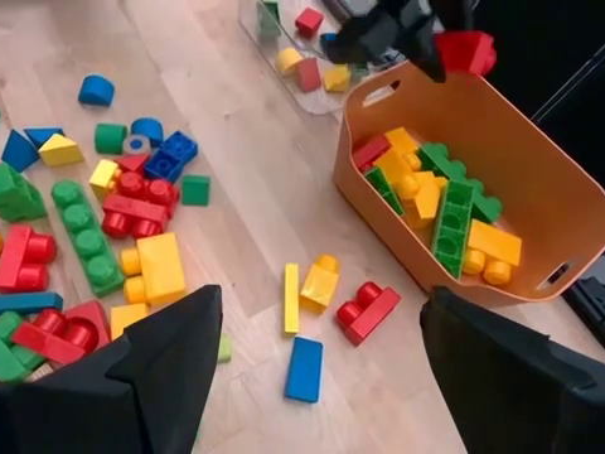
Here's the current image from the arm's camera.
Point (98, 365) vs point (238, 37): is the first one farther from the camera?
No.
How far does point (315, 122) lie from the point of view of this shot?
About 22 inches.
is point (589, 208) closer than 30 inches to the camera
Yes.
I want to know how far point (556, 293) is from the camera.
About 14 inches.
How far back from the lens is point (135, 32)?
About 22 inches.
distance from camera to point (396, 92)?
About 19 inches.
